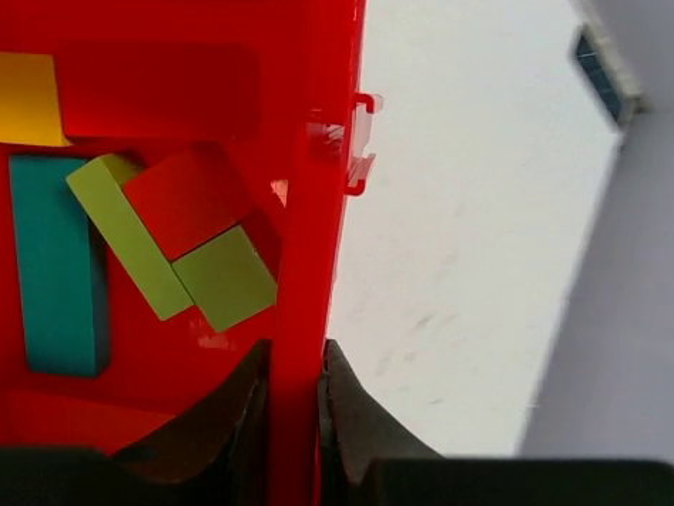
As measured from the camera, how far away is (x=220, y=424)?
0.087m

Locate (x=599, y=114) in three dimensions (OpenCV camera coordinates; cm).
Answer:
(23.9, -12.6, 52.3)

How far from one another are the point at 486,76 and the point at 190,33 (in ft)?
0.998

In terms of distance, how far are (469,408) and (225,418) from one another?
362 mm

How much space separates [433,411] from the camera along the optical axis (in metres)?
0.389

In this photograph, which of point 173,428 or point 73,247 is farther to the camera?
point 73,247

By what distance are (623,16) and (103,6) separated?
484 mm

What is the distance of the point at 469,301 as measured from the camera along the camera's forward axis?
1.340 ft

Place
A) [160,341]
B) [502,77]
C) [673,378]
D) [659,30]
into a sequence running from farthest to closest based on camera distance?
[659,30]
[673,378]
[502,77]
[160,341]

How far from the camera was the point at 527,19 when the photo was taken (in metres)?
0.432

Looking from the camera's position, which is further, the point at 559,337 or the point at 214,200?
the point at 559,337

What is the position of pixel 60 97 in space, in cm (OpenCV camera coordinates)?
(-7.3, -4.1, 14.8)

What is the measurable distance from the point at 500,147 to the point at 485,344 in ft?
0.484

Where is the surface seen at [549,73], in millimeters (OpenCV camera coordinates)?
(169, -143, 458)

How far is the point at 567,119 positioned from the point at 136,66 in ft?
1.390

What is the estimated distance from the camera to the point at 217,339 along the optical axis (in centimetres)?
17.9

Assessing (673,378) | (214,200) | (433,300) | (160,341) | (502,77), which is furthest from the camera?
(673,378)

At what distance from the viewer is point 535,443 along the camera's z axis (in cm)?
49.4

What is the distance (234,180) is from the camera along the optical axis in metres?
0.155

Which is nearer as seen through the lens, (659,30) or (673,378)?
(673,378)

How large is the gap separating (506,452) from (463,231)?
0.204m

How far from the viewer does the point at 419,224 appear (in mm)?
365

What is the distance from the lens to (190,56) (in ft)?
0.472
